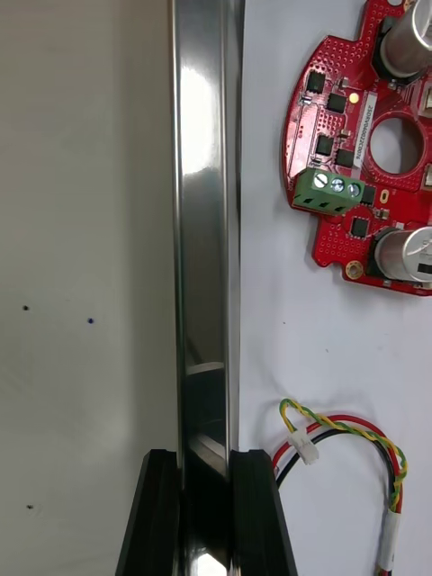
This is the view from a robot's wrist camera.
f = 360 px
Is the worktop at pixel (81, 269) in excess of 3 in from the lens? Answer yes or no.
Yes.
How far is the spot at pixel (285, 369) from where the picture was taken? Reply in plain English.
Close to 5.1 in.
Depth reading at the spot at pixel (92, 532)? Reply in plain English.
Estimated at 4.8 in.
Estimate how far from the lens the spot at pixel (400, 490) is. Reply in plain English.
It's 5.7 in away.
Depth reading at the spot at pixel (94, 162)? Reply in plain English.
4.3 in or so.
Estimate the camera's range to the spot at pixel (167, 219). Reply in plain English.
4.5 in from the camera.
